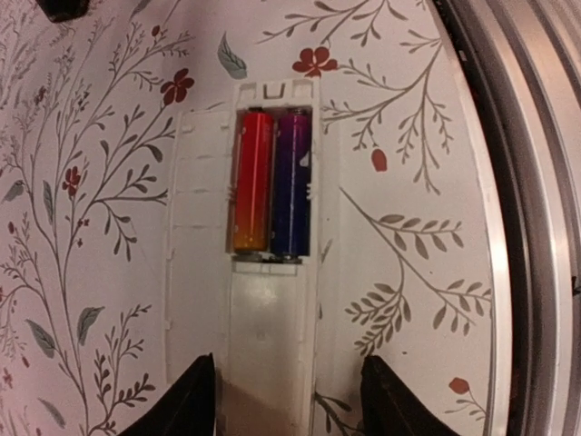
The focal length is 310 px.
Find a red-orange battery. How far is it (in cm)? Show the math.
Location: (255, 159)
Edge pixels: (249, 251), (258, 111)
Span in the image = sqrt((258 - 249)^2 + (251 - 111)^2) = 140 px
Actual span ≈ 4.3 cm
Distance = focal length * actual span / span in the image = 310 * 4.3 / 140 = 9.5 cm
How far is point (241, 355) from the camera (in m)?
0.08
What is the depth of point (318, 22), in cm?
12.1
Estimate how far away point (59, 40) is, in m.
0.16
